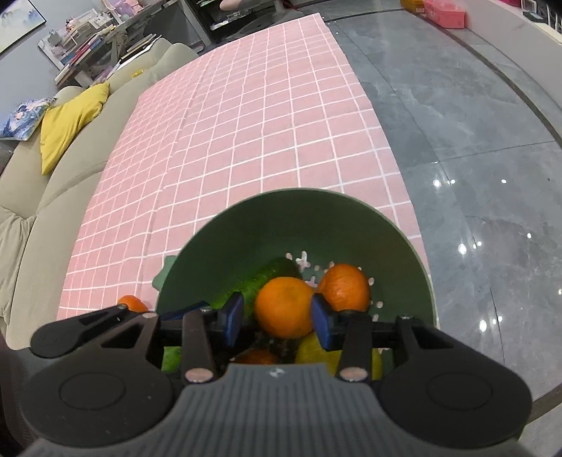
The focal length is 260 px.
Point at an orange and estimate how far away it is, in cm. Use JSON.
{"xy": [281, 305], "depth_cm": 14.0}
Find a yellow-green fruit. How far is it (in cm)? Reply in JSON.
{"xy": [311, 353], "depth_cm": 14.3}
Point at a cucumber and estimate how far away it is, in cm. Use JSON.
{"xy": [280, 267], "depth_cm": 21.3}
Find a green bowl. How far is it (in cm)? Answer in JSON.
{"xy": [334, 227], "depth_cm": 19.8}
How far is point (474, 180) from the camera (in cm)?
58.8
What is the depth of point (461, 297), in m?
0.49
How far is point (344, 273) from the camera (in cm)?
18.7
